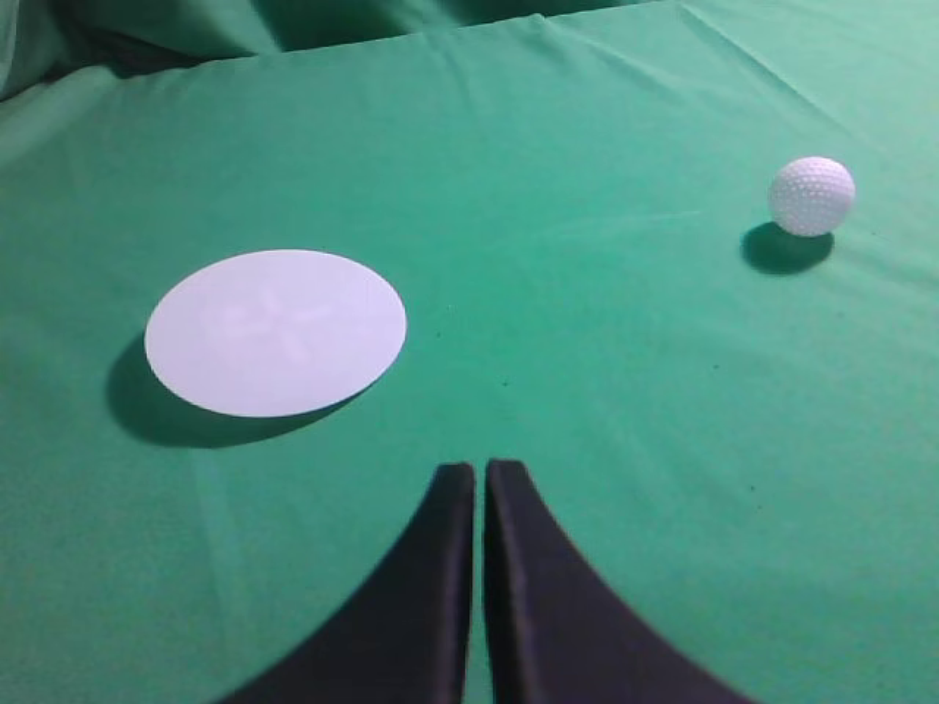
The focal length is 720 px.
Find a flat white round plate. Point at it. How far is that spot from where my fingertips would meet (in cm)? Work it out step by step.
Where the fingertips would meet: pixel (482, 517), depth ~ 12.0 cm
Flat white round plate: pixel (276, 332), depth ~ 33.9 cm
Forward = object depth - fingertip depth = 33.9 - 12.0 = 21.9 cm
Right of the fingertips ~ -9.2 cm
Down from the fingertips ~ -3.0 cm
Straight-line distance = sqrt(forward**2 + right**2 + down**2) = sqrt(21.9**2 + (-9.2)**2 + (-3.0)**2) = 23.9 cm
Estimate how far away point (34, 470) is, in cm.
29.3
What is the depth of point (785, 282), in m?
0.352
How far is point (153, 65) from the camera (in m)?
0.647
